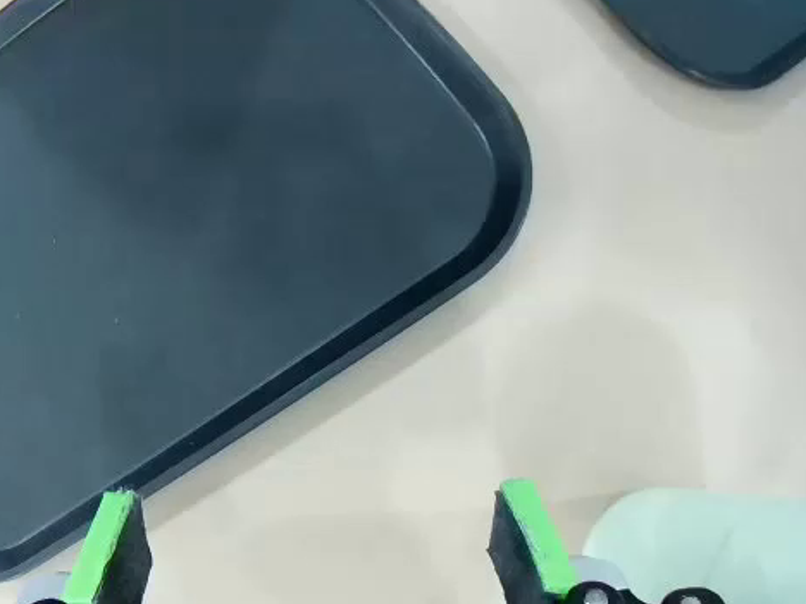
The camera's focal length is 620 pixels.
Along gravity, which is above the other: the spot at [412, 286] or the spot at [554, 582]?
the spot at [554, 582]
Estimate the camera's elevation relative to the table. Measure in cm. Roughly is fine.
26 cm
